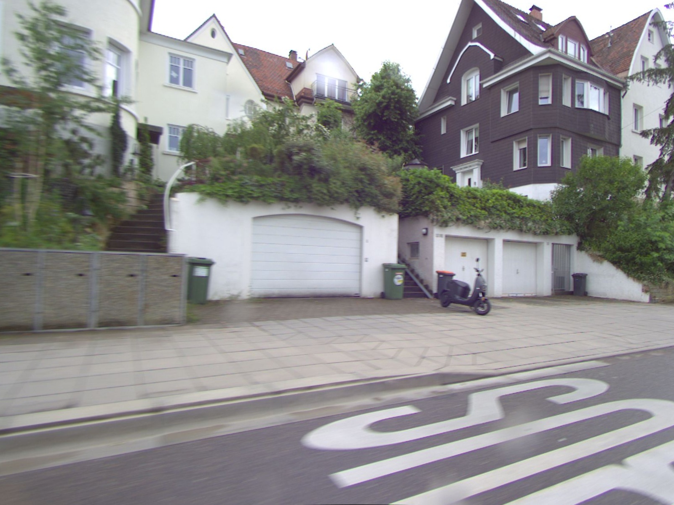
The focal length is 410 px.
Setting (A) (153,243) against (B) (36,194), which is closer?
(B) (36,194)

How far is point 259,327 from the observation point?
7.39 m

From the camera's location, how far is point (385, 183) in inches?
503

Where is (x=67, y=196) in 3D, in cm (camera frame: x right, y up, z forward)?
(-580, 116, 930)

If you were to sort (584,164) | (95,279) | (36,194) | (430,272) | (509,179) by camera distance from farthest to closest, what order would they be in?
(509,179), (584,164), (430,272), (36,194), (95,279)

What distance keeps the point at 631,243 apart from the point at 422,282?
8.48 m

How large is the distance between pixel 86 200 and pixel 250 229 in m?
3.75

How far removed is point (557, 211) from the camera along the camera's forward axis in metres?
18.3

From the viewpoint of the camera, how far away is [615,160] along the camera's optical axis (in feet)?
52.6

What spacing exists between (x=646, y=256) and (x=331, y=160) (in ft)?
40.7

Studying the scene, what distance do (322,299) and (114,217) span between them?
223 inches

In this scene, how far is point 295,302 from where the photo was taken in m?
10.8

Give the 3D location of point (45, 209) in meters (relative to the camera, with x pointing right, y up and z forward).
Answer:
(-5.73, 0.82, 8.53)

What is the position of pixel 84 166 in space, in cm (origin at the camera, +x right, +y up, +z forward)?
(-571, 188, 975)

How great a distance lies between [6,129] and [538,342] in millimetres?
10903

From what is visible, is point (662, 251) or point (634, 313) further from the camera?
point (662, 251)

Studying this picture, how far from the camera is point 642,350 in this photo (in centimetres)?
656

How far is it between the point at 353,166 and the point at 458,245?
537 centimetres

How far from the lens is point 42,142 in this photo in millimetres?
8132

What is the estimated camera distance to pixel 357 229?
1290cm

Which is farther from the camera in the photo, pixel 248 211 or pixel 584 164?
pixel 584 164

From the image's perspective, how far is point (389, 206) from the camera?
13070 mm

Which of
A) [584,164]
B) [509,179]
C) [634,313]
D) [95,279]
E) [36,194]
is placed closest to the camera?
[95,279]
